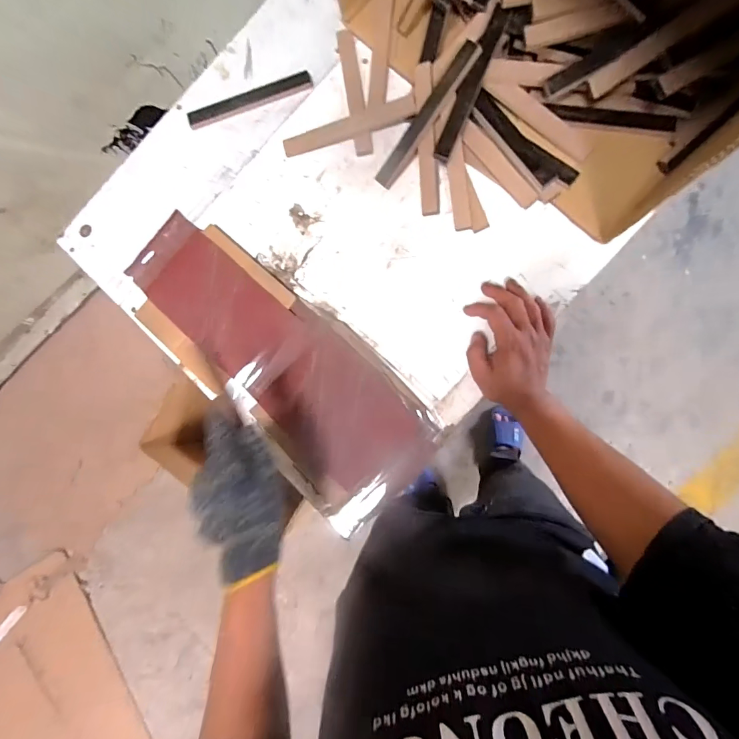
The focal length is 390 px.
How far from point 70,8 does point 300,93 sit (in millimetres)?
836

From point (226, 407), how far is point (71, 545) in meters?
1.495

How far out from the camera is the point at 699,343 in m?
1.193

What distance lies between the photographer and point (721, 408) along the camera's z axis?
1.149 metres

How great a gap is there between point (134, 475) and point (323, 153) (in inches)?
53.17

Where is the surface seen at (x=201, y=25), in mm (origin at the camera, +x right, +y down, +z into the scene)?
(-441, -904, 1035)

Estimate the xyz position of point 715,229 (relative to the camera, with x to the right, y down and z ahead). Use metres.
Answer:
(1.061, -0.429, 1.208)

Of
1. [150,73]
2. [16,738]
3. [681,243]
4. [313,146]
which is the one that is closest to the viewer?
[313,146]

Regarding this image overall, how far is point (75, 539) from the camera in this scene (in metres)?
1.395

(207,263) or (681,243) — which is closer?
(207,263)

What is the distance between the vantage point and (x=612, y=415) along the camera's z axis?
4.020 feet

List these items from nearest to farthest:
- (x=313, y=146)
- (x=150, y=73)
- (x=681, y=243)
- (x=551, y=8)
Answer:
(x=551, y=8), (x=313, y=146), (x=150, y=73), (x=681, y=243)

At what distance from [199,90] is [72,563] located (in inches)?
61.71

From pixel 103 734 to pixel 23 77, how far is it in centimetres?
256.6

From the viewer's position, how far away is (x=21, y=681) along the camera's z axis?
5.095ft

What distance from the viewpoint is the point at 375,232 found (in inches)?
19.79

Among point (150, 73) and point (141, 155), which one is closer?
point (141, 155)

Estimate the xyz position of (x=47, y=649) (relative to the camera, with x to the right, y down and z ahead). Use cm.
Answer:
(-112.7, 98.0, 137.6)

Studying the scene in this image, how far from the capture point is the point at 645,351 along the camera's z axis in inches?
48.07

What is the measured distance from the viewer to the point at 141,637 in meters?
1.392

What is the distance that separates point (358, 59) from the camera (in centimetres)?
52.3

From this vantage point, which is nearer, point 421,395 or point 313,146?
point 421,395

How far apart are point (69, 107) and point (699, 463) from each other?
2.011 meters
